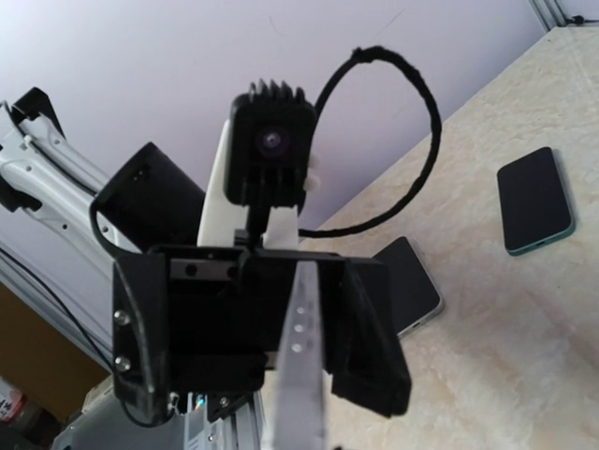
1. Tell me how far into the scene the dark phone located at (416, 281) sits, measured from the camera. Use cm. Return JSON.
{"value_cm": 50.1}
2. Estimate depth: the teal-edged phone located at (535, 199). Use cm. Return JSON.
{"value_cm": 46.1}
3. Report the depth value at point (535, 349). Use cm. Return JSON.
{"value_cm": 34.7}
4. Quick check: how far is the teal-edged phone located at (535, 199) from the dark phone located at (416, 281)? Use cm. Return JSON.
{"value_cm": 15.2}
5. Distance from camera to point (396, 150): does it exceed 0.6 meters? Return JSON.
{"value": true}
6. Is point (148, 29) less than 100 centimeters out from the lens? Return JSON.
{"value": true}
